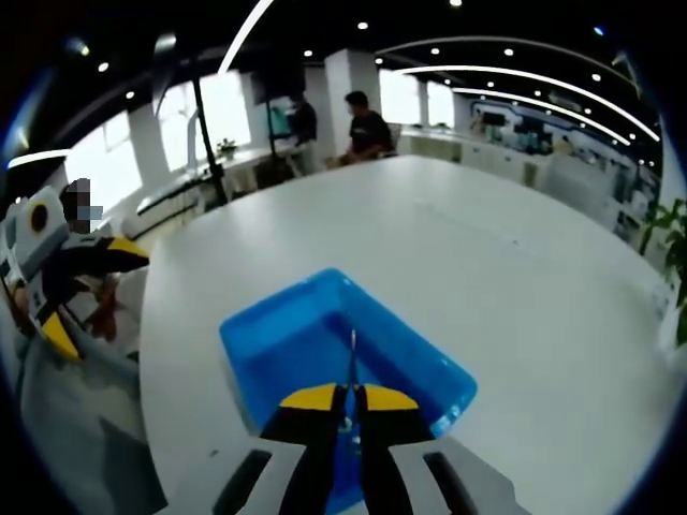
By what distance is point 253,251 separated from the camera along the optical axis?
366mm

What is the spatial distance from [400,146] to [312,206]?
2625mm

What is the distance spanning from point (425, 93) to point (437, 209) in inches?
222.17

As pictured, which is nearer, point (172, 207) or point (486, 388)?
point (486, 388)

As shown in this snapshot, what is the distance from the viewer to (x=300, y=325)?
220 millimetres

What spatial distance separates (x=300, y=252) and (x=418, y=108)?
18.330 feet

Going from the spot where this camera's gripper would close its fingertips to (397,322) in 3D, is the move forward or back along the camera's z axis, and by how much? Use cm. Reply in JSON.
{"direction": "forward", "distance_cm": 3.6}

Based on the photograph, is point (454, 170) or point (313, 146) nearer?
point (454, 170)

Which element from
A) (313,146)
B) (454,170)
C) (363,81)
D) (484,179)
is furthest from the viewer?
(363,81)

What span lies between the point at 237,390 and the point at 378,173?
2.386 ft

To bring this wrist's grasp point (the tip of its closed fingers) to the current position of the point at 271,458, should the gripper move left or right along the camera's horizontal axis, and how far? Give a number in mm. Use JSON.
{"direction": "left", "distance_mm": 25}

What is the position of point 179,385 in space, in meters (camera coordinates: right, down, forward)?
(-0.176, 0.119, 0.171)

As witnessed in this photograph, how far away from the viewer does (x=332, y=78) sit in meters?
2.708

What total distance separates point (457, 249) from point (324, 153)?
4164mm

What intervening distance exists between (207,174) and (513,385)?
976 millimetres

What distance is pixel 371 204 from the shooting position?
0.483 meters

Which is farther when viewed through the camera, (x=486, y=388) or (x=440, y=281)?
(x=440, y=281)

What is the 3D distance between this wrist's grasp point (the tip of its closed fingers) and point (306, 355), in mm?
88

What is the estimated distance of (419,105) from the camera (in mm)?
4024

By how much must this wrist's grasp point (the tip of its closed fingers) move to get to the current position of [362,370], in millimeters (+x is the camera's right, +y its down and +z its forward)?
(10, 23, 59)

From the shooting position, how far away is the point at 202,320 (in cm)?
24.6

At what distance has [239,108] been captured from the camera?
8.977 ft

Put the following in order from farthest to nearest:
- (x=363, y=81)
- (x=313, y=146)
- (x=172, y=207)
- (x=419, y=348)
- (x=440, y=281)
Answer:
(x=172, y=207) → (x=363, y=81) → (x=313, y=146) → (x=440, y=281) → (x=419, y=348)

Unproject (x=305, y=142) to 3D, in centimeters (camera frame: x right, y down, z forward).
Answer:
(-39.3, -126.1, 189.0)

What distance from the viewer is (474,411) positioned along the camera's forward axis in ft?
0.462

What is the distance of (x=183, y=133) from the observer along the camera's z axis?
2.426 metres

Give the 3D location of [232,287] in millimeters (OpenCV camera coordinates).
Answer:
(-162, 19, 294)
